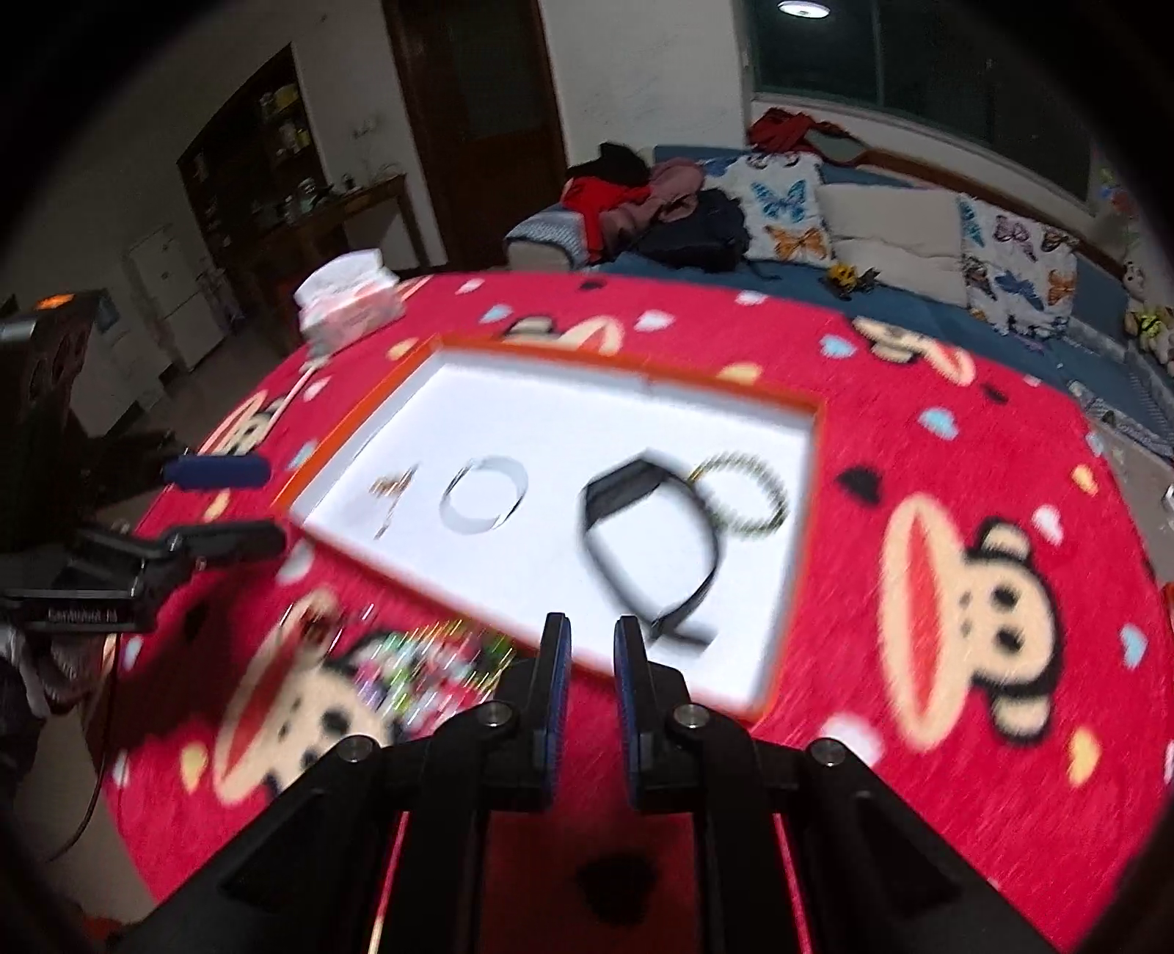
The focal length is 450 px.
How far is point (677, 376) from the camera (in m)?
0.277
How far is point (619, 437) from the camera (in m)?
0.277
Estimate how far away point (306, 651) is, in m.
0.207
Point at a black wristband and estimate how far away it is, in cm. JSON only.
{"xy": [613, 492], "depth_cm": 22.8}
